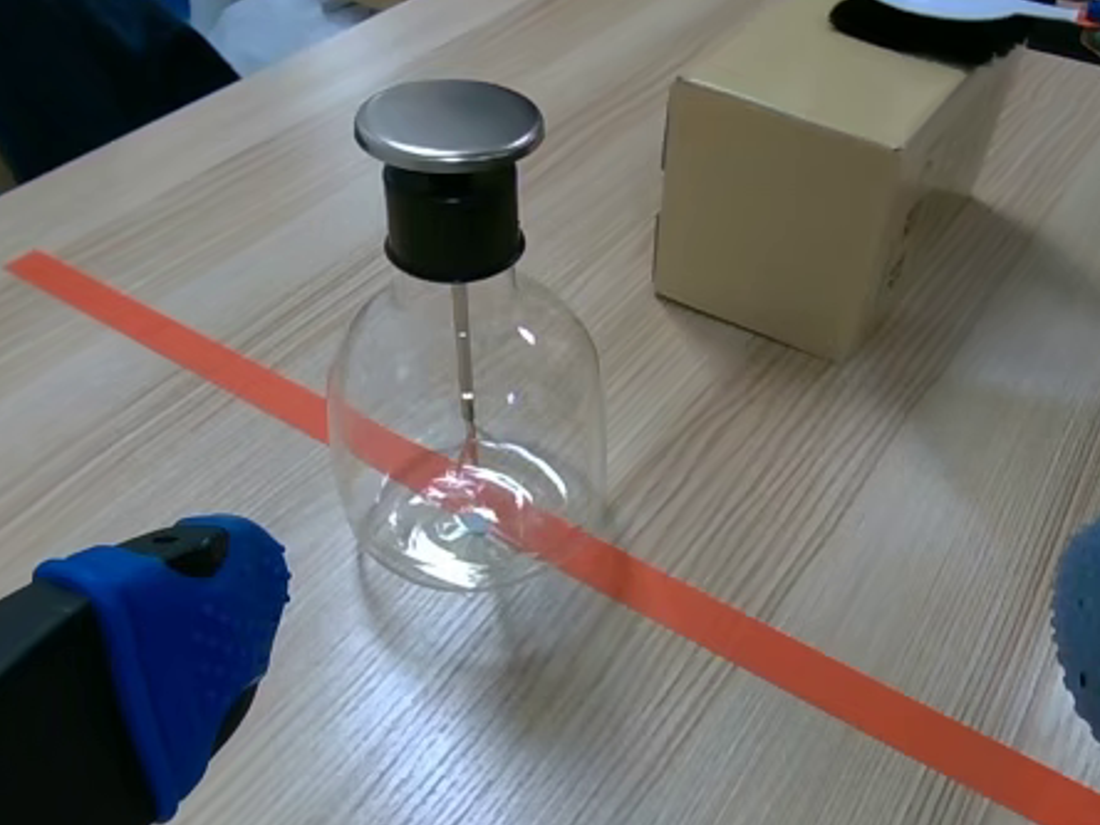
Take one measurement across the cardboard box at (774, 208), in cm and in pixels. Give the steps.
Real size ≈ 12.8 cm
Edges: (709, 313), (877, 47)
Apparent size = √((877 − 709)² + (313 − 47)²) = 315 px
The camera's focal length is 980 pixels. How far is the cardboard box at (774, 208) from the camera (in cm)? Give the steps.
Distance = focal length × real size ÷ apparent size = 980 × 12.8 ÷ 315 = 39.8 cm
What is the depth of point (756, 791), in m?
0.30
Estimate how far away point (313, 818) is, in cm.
28.8
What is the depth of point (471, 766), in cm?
30.0
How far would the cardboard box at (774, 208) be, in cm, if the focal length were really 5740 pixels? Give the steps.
Distance = focal length × real size ÷ apparent size = 5740 × 12.8 ÷ 315 = 233.2 cm
